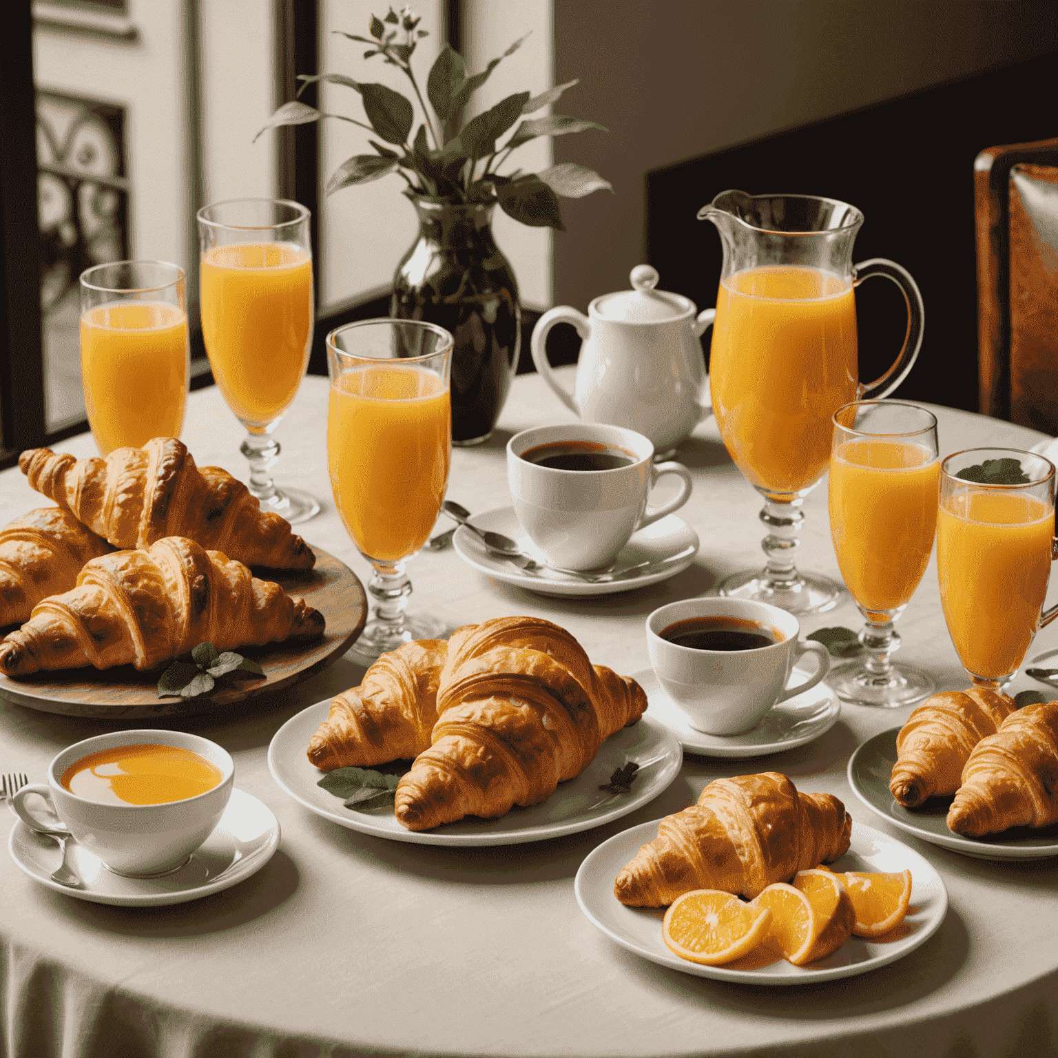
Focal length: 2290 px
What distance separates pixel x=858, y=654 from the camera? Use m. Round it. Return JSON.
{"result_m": 1.4}
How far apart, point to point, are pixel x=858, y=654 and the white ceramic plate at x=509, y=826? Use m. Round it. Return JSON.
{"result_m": 0.3}
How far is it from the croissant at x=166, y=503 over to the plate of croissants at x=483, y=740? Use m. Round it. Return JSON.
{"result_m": 0.3}
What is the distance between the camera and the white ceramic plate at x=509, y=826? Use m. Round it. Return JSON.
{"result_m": 1.2}
